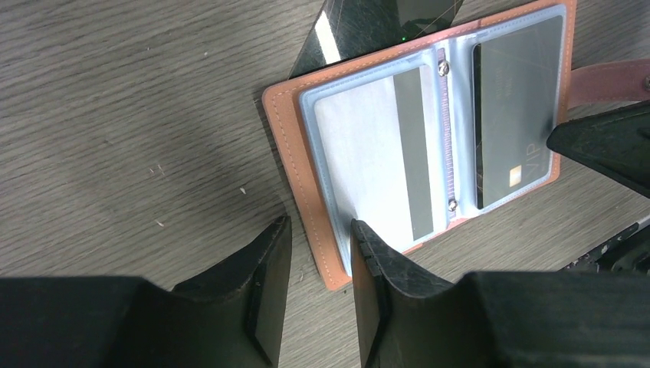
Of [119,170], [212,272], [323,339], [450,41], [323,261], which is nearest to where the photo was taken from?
[212,272]

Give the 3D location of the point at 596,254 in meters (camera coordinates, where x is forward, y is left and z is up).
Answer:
(0.267, -0.222, -0.056)

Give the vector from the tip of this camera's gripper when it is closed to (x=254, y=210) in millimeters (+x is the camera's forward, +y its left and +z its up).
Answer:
(-6, 27, 7)

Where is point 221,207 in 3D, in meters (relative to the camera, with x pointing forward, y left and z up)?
(0.138, 0.043, -0.009)

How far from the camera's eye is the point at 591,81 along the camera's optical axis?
0.176m

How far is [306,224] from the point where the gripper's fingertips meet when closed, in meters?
0.005

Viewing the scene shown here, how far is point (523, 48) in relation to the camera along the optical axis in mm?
154

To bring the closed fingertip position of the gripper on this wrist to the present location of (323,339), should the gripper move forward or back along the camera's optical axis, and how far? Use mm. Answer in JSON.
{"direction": "forward", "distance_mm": 41}

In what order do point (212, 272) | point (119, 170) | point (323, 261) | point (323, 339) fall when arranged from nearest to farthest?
point (212, 272) → point (119, 170) → point (323, 261) → point (323, 339)

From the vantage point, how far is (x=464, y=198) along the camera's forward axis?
176mm

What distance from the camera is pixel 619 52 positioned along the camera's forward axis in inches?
7.43

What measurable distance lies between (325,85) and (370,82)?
19 mm

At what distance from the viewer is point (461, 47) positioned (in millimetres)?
143

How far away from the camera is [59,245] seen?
12.0cm

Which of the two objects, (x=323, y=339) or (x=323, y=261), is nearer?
(x=323, y=261)

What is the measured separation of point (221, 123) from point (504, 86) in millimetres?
132

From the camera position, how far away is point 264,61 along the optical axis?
0.122m

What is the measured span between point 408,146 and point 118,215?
12.1 centimetres

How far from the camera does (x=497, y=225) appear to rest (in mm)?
208

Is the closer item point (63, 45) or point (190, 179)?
point (63, 45)

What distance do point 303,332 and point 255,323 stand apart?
0.121 meters

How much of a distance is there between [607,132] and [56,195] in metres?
0.232

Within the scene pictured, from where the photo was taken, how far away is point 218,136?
0.126m

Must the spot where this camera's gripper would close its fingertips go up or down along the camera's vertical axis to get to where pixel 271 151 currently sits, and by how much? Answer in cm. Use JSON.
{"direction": "up", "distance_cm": 3.2}

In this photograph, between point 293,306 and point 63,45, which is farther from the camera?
point 293,306

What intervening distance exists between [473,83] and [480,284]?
0.140m

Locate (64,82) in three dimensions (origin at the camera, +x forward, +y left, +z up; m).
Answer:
(0.104, 0.082, 0.032)
